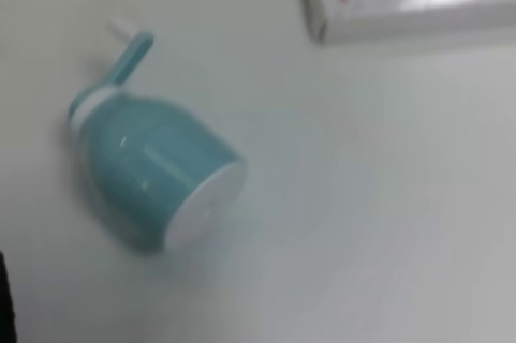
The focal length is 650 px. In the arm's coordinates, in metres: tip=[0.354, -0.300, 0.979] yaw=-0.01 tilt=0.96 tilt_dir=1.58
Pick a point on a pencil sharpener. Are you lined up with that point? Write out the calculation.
Pencil sharpener: pixel (149, 164)
Spot straight below the gripper: below the image
Error right in the image ≈ -0.058 m
Error up in the image ≈ 0.107 m
Image right, in the arm's axes = (cos(yaw), sin(yaw)) = (cos(-0.01), sin(-0.01)) = (1.000, -0.010)
Image up, in the arm's axes = (-sin(yaw), cos(yaw)) = (0.010, 1.000)
Move = error right * image right + error up * image up = -0.058 * (1.000, -0.010) + 0.107 * (0.010, 1.000) = (-0.057, 0.108) m
New position = tip + move = (0.354, -0.300) + (-0.057, 0.108) = (0.297, -0.192) m
Distance to move = sqrt((-0.057)^2 + 0.108^2) = 0.122 m
Lined up (within 0.02 m)? 0.122 >= 0.02, so no
